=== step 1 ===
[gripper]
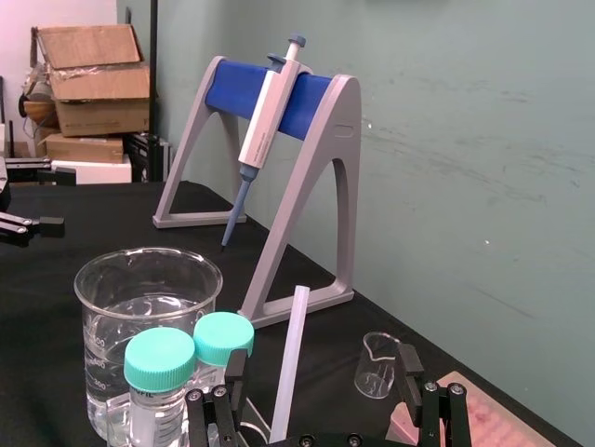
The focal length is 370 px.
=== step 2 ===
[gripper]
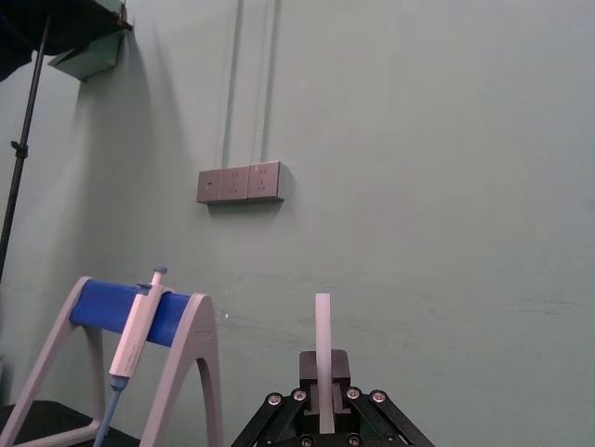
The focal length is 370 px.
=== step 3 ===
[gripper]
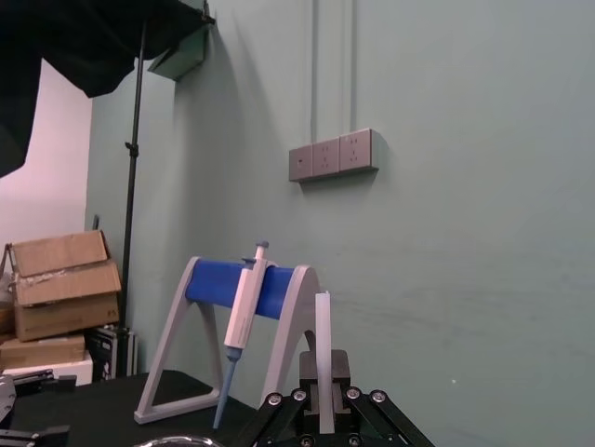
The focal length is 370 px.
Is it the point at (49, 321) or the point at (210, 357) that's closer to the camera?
the point at (210, 357)
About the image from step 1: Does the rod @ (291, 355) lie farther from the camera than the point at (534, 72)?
no
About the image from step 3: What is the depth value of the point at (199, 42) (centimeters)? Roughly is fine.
145 cm
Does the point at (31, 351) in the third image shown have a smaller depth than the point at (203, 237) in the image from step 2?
no
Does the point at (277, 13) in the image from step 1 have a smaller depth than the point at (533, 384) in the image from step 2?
no
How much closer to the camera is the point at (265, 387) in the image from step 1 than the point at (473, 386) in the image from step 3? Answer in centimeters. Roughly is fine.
33 cm
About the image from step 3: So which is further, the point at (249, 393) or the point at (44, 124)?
the point at (44, 124)
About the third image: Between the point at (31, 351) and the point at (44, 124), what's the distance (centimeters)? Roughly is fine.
154 cm
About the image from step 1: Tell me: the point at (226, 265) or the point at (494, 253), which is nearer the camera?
the point at (226, 265)
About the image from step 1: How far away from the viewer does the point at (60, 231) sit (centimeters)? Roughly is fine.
34 cm
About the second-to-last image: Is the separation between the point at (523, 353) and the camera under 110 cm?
yes
